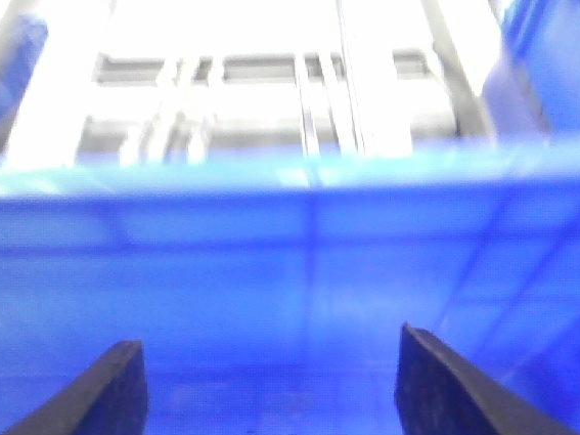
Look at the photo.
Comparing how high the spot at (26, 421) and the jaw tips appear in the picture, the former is lower.
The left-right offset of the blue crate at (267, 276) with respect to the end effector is 0.1 cm to the left.
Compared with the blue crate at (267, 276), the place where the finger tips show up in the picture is lower.
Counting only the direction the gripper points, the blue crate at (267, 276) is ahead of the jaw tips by 9.3 cm.
